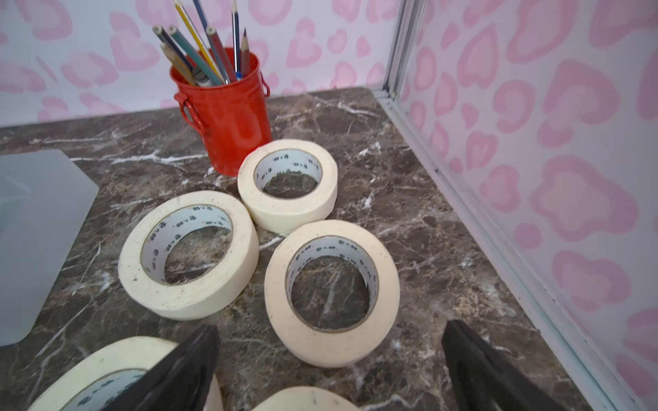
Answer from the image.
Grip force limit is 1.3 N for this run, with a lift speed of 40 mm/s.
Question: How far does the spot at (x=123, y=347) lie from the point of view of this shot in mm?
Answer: 162 millimetres.

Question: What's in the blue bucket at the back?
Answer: The bucket is red; it holds pencils.

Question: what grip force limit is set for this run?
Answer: 1.3 N

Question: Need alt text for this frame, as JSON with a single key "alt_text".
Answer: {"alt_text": "Rolls of cream-coloured tape on a dark marbled surface, with a red bucket of pencils behind them and pink heart-patterned walls"}

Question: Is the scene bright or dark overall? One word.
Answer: Bright

